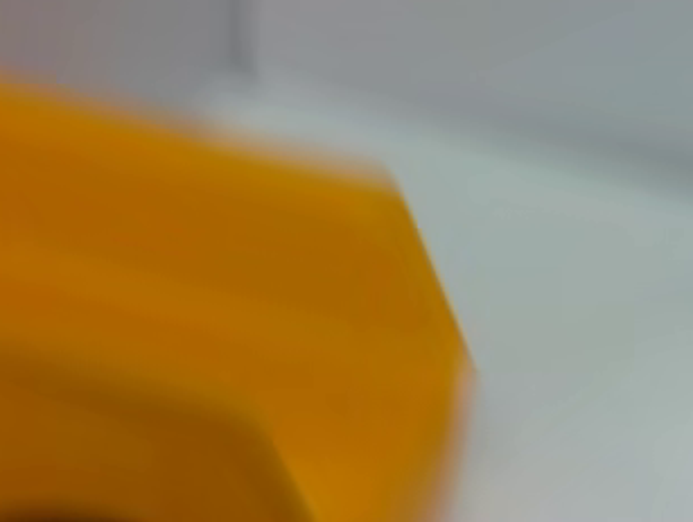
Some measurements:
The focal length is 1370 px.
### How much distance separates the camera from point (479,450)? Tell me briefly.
The distance between the lens and point (479,450) is 18.7 inches.

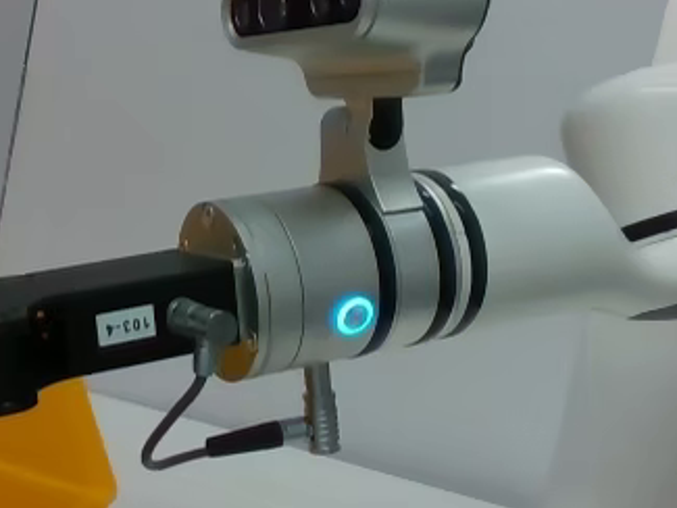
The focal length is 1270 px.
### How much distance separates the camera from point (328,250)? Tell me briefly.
The distance between the lens and point (328,250) is 15.3 inches.

